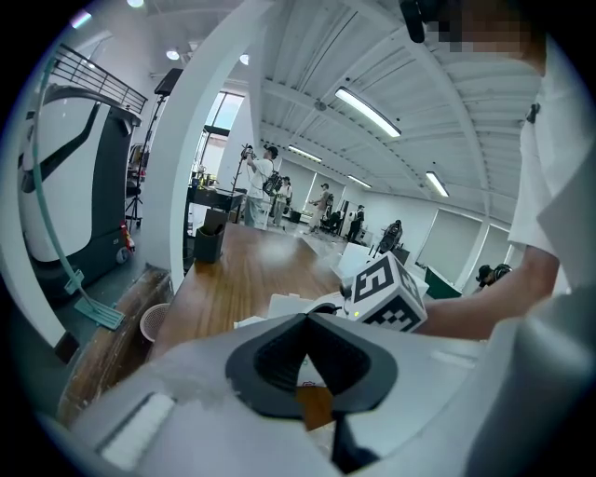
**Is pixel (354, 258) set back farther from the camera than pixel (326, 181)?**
No.

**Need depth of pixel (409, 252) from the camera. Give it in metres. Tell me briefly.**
Roughly 3.93 metres.

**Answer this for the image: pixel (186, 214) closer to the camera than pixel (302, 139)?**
Yes.

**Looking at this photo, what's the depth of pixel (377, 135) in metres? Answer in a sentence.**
I'd estimate 2.24 metres.

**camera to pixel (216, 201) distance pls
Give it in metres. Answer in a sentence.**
I'd estimate 1.22 metres.

